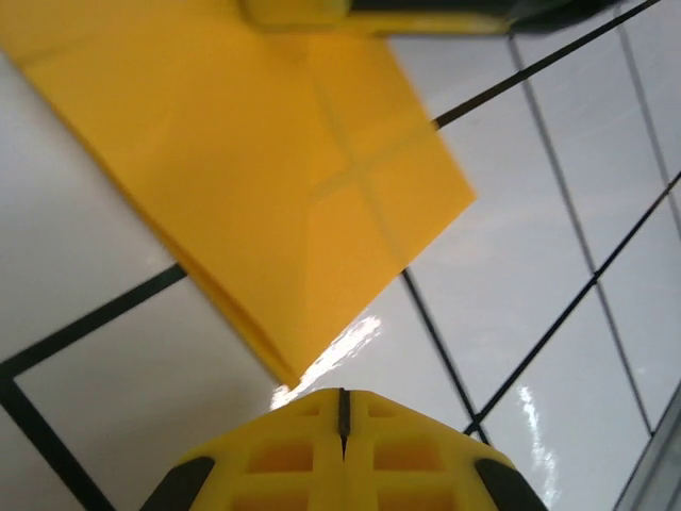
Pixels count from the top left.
How far away does the point at (87, 444) sit from the point where this was shot (centimetres)? Number only.
8.9
Who's closer to the camera, the point at (262, 365) or the point at (441, 467)?
point at (441, 467)
In this picture, how far from the camera is the point at (195, 384) (centimetres)? Number only.
10.1
Can you tell how far the point at (23, 323) is from the camera (centimetres)? Number only.
8.4
what is distance between the point at (441, 467) and the point at (87, 444)
Give it in centimetres. Number only.
7.4
Would the point at (227, 62) be more than 7 cm from the camera in this shot? (yes/no)
Yes.
